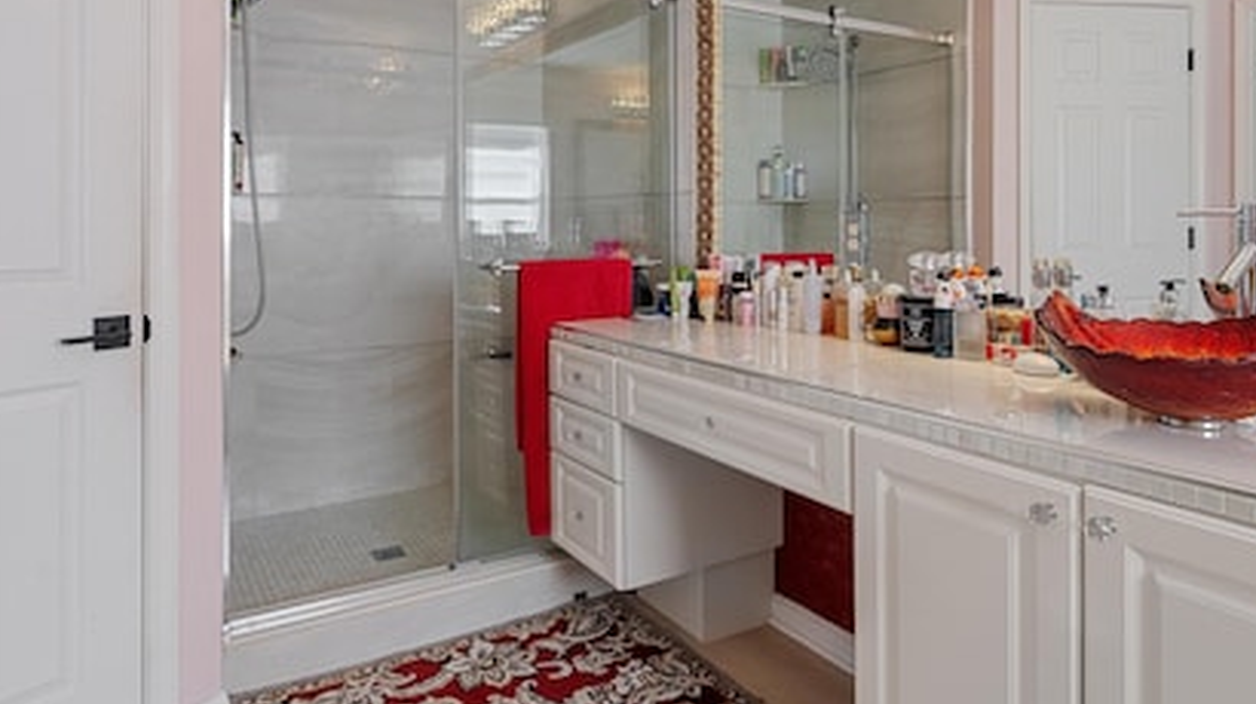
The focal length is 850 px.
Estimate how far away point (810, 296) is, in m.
2.195
